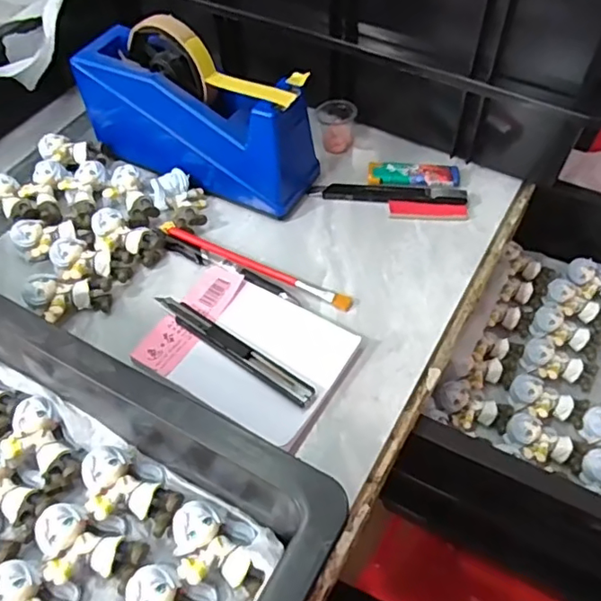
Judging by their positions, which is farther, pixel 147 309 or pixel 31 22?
pixel 31 22

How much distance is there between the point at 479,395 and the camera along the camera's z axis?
504mm

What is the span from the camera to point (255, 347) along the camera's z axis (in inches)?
15.23

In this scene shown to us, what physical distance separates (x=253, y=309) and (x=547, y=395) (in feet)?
0.897

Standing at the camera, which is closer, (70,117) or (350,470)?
(350,470)

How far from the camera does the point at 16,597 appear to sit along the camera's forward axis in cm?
28.8

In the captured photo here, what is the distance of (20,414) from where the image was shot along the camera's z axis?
0.344 m

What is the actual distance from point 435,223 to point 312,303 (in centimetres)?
13.2

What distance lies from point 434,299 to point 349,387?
100mm

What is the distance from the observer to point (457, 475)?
0.453m

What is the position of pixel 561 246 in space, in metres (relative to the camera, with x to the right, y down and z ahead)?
(0.278, -0.057, 0.602)

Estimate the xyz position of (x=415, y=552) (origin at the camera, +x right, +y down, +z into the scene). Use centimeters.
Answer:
(18.8, 41.2, 92.6)

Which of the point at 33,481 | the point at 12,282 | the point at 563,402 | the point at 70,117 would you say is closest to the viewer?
the point at 33,481

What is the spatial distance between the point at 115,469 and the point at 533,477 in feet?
0.892

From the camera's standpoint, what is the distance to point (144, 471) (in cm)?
34.1

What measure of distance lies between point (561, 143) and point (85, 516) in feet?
1.476

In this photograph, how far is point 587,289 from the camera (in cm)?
56.5

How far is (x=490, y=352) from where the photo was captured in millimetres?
526

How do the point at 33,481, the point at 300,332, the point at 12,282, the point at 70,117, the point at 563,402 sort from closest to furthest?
the point at 33,481
the point at 300,332
the point at 12,282
the point at 563,402
the point at 70,117

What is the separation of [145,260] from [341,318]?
162mm

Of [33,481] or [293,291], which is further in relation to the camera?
[293,291]

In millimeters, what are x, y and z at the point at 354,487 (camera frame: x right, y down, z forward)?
(33, 115, 347)

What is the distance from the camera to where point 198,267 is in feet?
1.481
